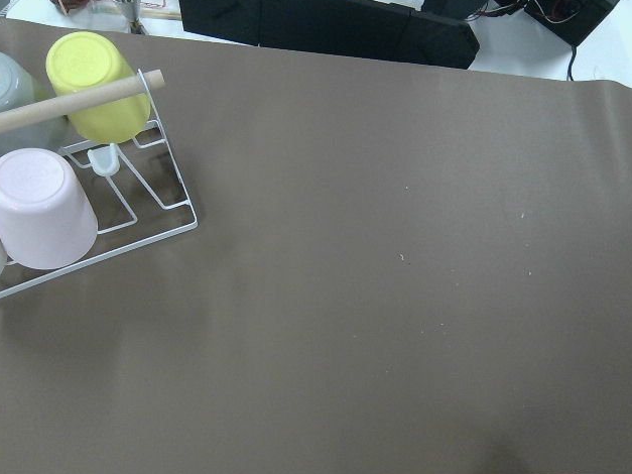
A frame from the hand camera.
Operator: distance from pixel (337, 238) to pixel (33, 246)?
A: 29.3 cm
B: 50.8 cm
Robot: A: 29.3 cm
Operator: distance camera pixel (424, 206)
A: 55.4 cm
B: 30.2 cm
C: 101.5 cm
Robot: A: 55.4 cm
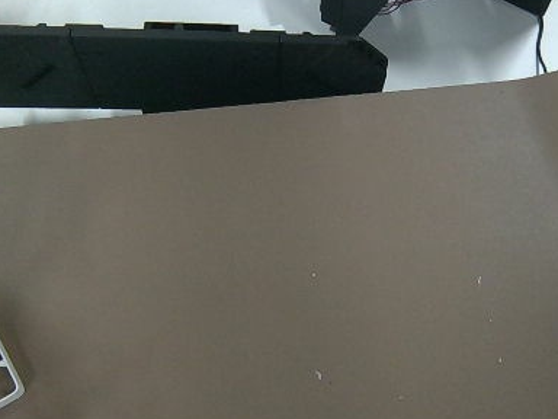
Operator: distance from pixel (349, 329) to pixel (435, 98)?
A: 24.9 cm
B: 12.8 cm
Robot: A: 24.9 cm
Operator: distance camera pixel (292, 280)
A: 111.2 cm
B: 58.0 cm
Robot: B: 58.0 cm
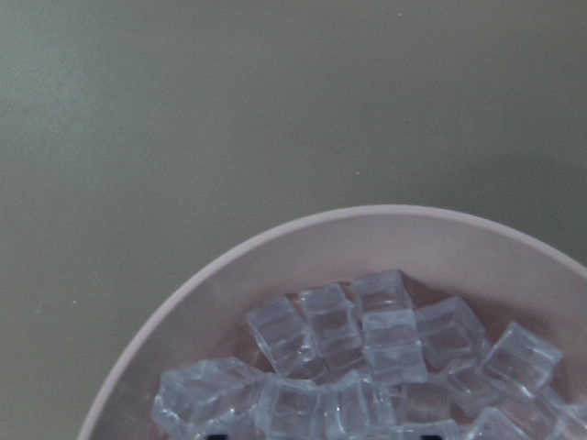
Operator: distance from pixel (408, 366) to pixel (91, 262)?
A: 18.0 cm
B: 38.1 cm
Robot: A: 18.0 cm
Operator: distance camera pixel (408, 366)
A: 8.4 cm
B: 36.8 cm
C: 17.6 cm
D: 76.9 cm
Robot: C: 17.6 cm
